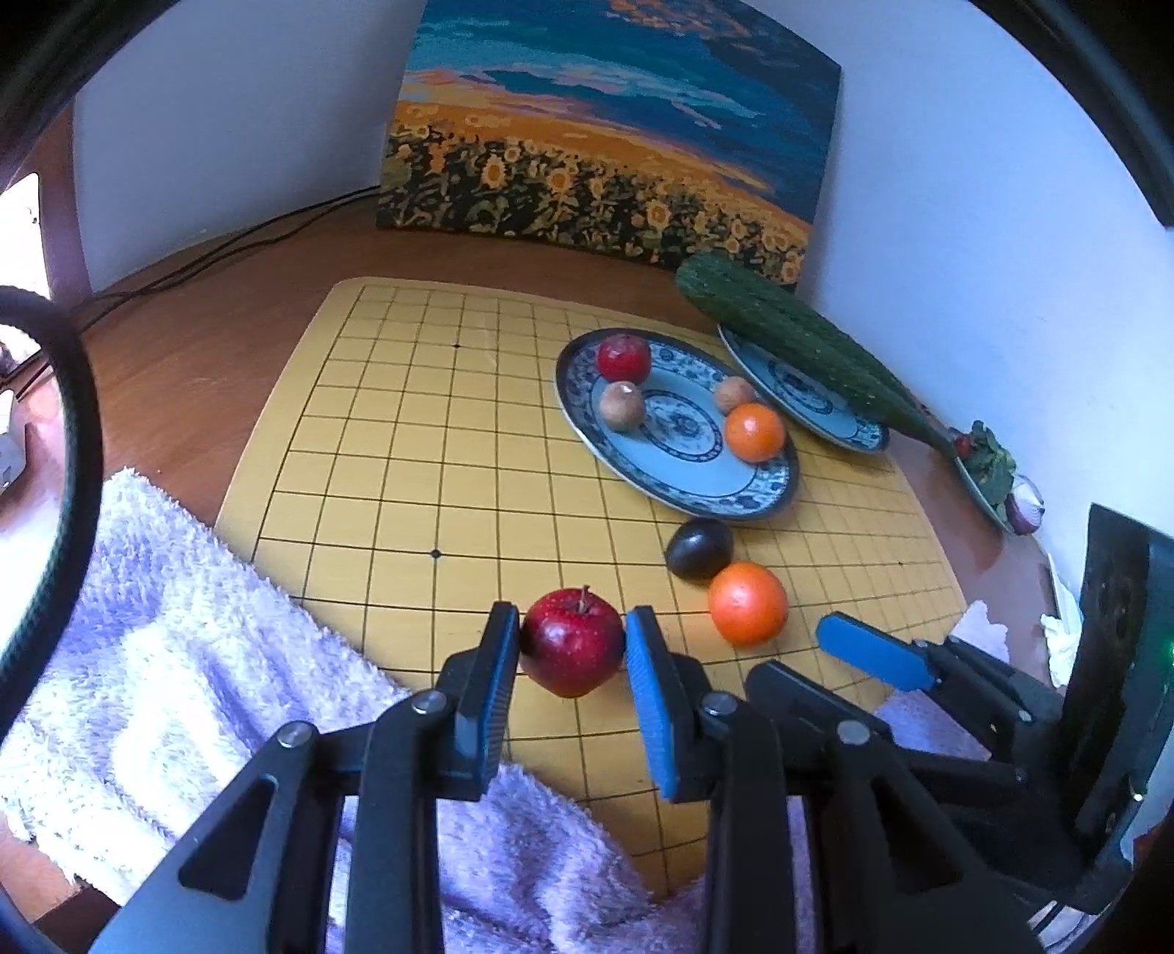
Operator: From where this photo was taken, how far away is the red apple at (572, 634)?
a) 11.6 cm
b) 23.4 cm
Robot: a
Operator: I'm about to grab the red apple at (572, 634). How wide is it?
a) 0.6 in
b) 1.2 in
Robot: b
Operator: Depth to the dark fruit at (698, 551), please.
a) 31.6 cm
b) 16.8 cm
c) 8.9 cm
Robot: b
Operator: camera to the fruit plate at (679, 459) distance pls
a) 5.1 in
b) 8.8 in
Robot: b
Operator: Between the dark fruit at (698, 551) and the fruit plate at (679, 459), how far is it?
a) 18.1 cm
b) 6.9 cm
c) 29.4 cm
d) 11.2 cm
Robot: b
